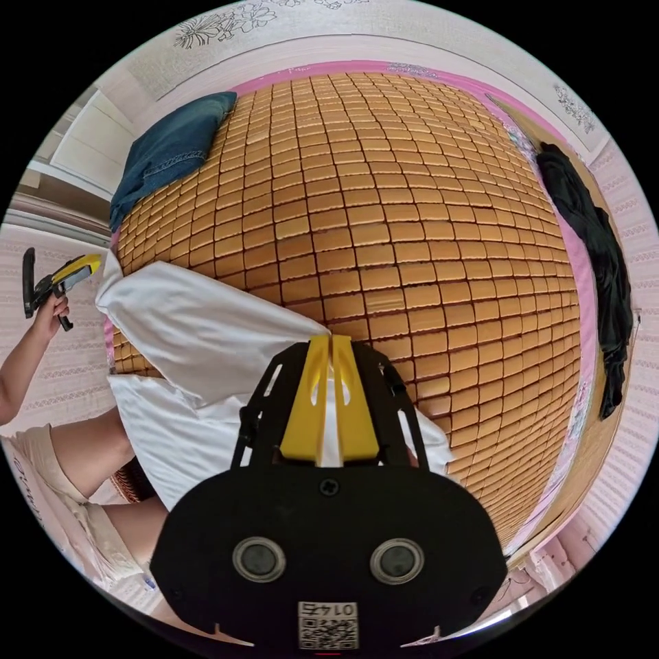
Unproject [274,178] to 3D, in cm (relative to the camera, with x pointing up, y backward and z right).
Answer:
(18.8, -17.9, -6.9)

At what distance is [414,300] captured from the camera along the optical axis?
0.565 ft

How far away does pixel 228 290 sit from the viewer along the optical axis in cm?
17.7

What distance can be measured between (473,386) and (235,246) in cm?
30.3

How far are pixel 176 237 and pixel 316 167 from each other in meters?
0.20

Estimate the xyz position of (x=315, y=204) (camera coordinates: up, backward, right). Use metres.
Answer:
(0.138, -0.175, -0.017)

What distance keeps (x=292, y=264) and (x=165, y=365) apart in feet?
0.65

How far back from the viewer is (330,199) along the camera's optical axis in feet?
0.57

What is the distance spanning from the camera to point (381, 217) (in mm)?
170

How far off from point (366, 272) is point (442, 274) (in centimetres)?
7.8

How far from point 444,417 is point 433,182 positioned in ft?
0.88

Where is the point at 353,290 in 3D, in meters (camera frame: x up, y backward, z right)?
(0.043, -0.176, 0.020)

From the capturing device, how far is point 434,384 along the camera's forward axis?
175 mm

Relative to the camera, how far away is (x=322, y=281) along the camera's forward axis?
17.8 cm

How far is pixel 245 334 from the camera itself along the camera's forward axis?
0.581ft

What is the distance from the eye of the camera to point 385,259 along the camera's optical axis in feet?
0.57

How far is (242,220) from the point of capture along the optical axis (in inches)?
7.23

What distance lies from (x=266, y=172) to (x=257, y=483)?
28.3 centimetres
